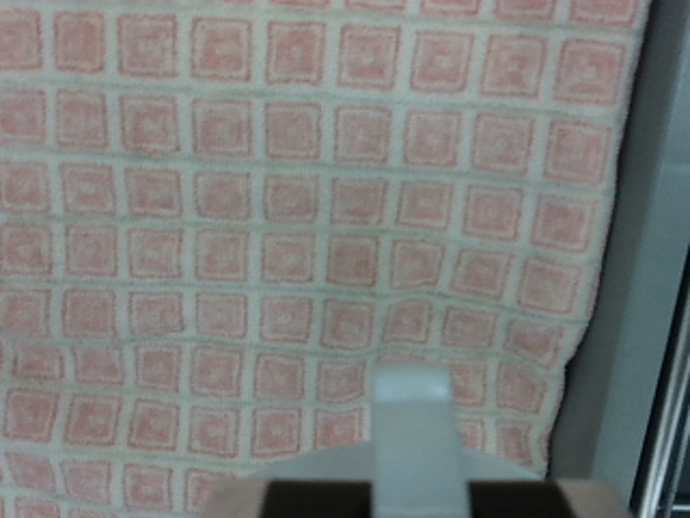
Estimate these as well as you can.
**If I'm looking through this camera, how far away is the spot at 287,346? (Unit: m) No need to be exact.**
0.23 meters

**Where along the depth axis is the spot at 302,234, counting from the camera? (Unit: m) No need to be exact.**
0.22 meters

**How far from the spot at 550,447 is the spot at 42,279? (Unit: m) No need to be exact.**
0.19 meters

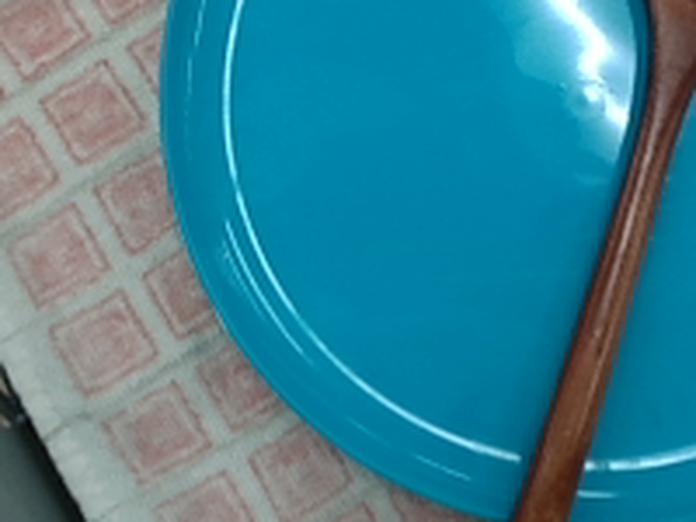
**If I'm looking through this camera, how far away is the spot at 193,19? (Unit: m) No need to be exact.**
0.23 meters

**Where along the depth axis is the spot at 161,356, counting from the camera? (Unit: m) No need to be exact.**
0.23 meters

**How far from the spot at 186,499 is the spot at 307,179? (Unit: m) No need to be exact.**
0.07 meters

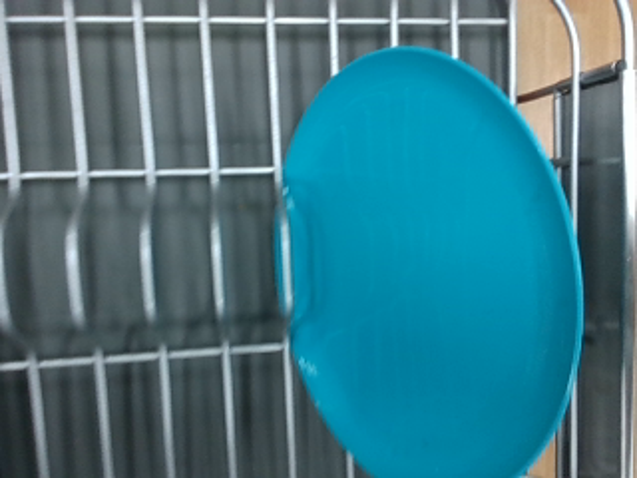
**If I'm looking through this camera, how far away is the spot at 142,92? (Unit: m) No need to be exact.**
0.29 meters

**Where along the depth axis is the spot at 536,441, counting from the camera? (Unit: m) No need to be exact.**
0.19 meters

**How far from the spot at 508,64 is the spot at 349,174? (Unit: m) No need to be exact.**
0.12 meters

